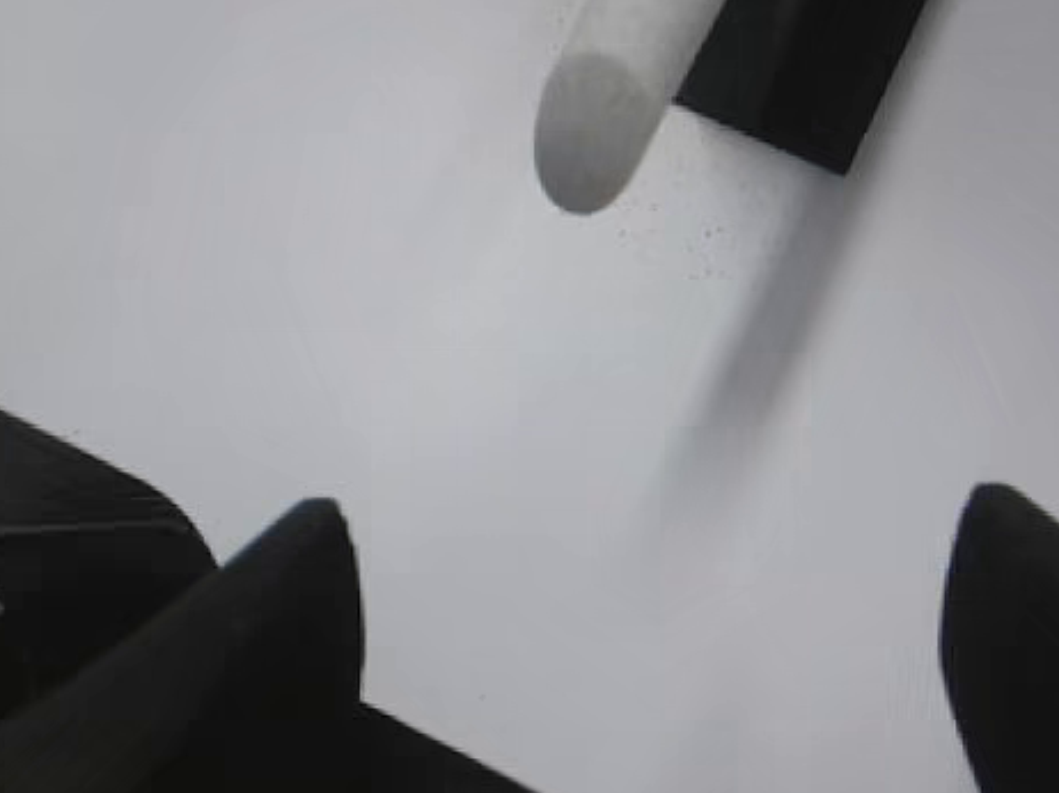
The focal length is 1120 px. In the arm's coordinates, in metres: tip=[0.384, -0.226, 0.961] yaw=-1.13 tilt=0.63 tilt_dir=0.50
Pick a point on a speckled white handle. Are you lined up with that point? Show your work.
Speckled white handle: at (647, 21)
Going straight down, the gripper lands at: (674, 580)
Gap right in the picture ≈ -0.002 m
Gap up in the picture ≈ 0.084 m
Picture right, in the arm's axes = (cos(yaw), sin(yaw)) = (cos(-1.13), sin(-1.13)) = (0.427, -0.904)
Picture up, in the arm's axes = (-sin(yaw), cos(yaw)) = (0.904, 0.427)
Move = gap right * picture right + gap up * picture up = -0.002 * (0.427, -0.904) + 0.084 * (0.904, 0.427) = (0.075, 0.038) m
New position = tip + move = (0.384, -0.226) + (0.075, 0.038) = (0.459, -0.188) m
Length of the move = sqrt(0.075^2 + 0.038^2) = 0.084 m
Lined up (within 0.02 m)? 0.084 >= 0.02, so no
